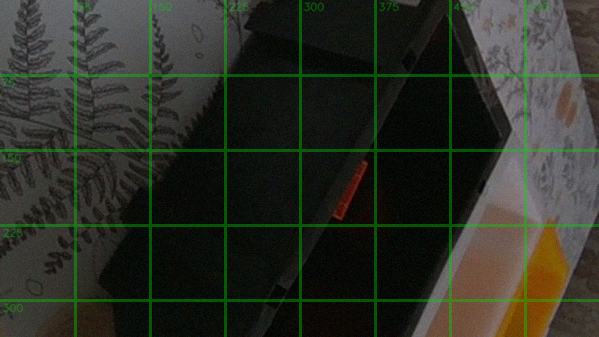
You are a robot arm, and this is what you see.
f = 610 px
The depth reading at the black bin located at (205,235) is 20.7 centimetres.
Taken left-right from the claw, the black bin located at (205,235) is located 3.0 centimetres to the left.
